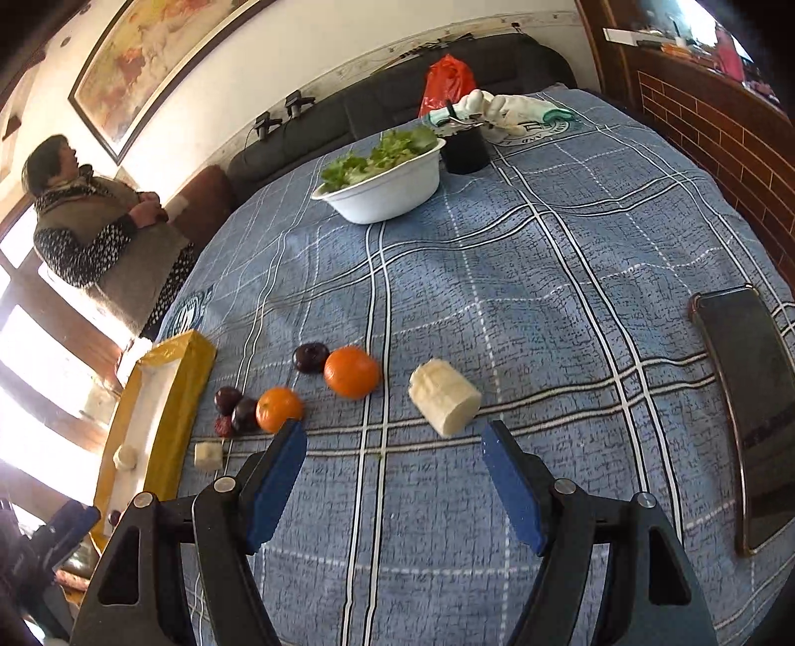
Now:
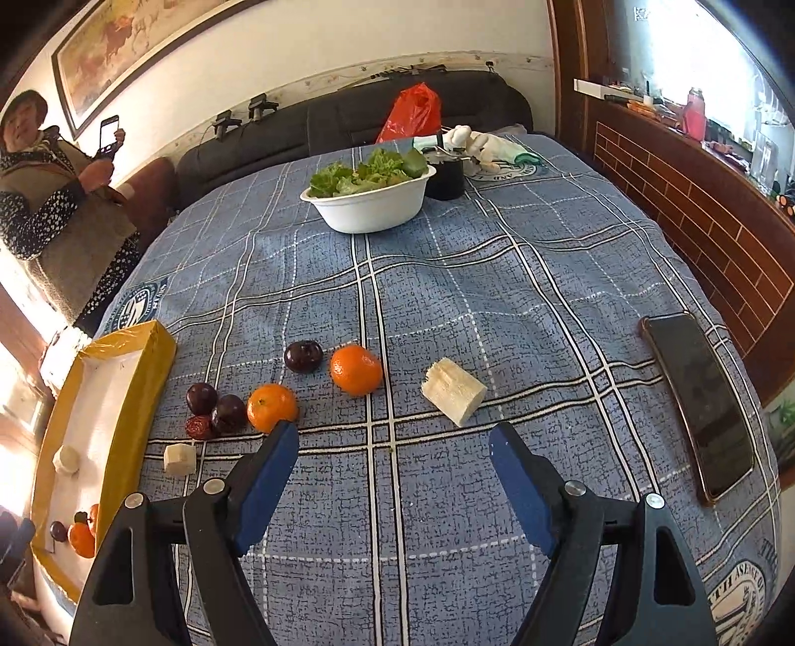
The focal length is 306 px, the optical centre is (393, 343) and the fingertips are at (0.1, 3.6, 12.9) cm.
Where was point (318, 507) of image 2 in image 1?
[312, 507]
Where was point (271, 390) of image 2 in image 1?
[275, 393]
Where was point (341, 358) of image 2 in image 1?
[333, 361]
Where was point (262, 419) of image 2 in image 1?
[265, 422]
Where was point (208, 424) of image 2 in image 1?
[230, 424]
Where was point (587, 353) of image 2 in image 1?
[616, 346]
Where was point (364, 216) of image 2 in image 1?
[374, 204]
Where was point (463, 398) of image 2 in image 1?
[444, 407]
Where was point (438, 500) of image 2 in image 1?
[420, 515]
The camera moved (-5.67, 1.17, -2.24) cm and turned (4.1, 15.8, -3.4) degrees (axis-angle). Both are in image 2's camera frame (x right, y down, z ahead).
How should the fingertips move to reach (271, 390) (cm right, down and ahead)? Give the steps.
Same point in image 1: (275, 393)
Lens distortion: small
Without the rotation = (275, 393) rotated by (-4.1, -15.8, 3.4) degrees = (156, 415)
Disparity in x = 156 − 271 = -115 px
Pixels from centre = 156 − 393 = -237 px
Depth = (focal length × move right − pixels from centre × move ahead) / disparity = (306 × (-5.67) − (-237) × (-2.24)) / (-115) = (-1735.02 − 530.88) / (-115) = -2265.9 / (-115) = 19.7 cm
Right of the camera ≈ -8.4 cm
Down from the camera ≈ 3.3 cm
From the fingertips = (right, down, depth) − fingertips = (-8.4, 3.3, 19.7) − (0.1, 3.6, 12.9) = (-8.5, -0.3, 6.8) cm
Between the fingers? no
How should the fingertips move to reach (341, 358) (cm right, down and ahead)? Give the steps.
Same point in image 1: (333, 361)
Lens distortion: small
Without the rotation = (333, 361) rotated by (-4.1, -15.8, 3.4) degrees = (235, 379)
Disparity in x = 235 − 341 = -106 px
Pixels from centre = 235 − 393 = -158 px
Depth = (focal length × move right − pixels from centre × move ahead) / disparity = (306 × (-5.67) − (-158) × (-2.24)) / (-106) = (-1735.02 − 353.92) / (-106) = -2088.94 / (-106) = 19.7 cm
Right of the camera = (x − centre x) × depth / focal length = (341 − 393) × 19.7 / 306 = -3.3 cm
Down from the camera = (y − centre y) × depth / focal length = (358 − 343) × 19.7 / 306 = 1.0 cm
From the fingertips = (right, down, depth) − fingertips = (-3.3, 1.0, 19.7) − (0.1, 3.6, 12.9) = (-3.4, -2.6, 6.8) cm
Between the fingers? no
